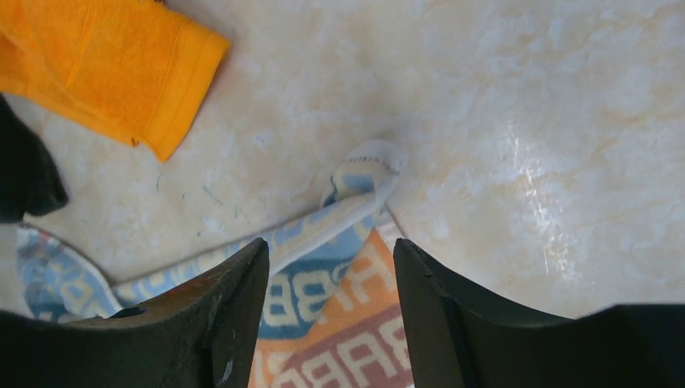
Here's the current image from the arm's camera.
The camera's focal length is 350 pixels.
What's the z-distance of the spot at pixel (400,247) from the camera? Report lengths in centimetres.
13.6 centimetres.
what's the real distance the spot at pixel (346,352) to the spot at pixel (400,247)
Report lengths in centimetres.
18.6 centimetres.
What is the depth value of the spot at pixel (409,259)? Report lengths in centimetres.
11.9 centimetres.
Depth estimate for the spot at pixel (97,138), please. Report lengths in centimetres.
31.7 centimetres.
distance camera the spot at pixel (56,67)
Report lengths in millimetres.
282 millimetres.
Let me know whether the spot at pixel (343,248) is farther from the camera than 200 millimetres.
Yes.
